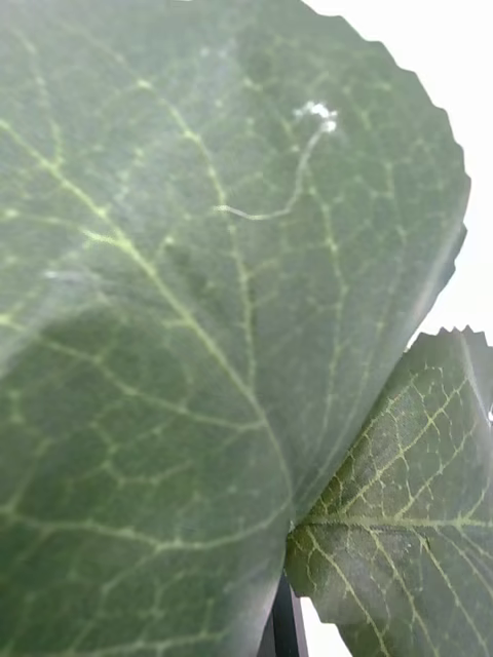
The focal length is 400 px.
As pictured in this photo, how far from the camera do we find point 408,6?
243 mm

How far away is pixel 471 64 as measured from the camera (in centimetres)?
24.0

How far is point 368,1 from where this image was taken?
242 mm

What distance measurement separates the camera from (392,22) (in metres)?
0.242
